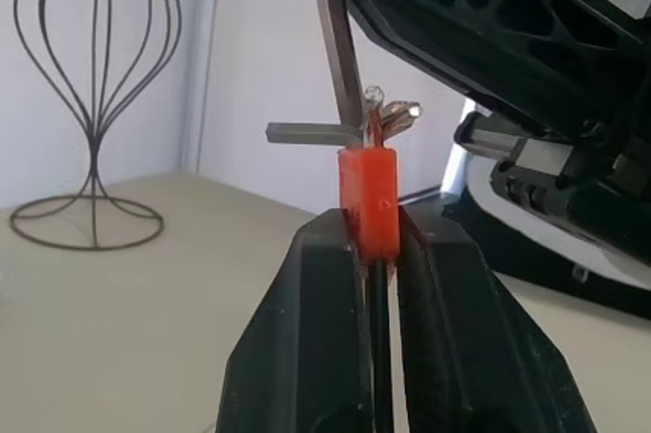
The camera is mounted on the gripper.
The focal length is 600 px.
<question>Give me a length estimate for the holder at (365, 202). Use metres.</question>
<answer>Probably 0.017 metres.</answer>
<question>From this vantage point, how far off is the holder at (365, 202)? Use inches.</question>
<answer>Looks like 3.6 inches.</answer>
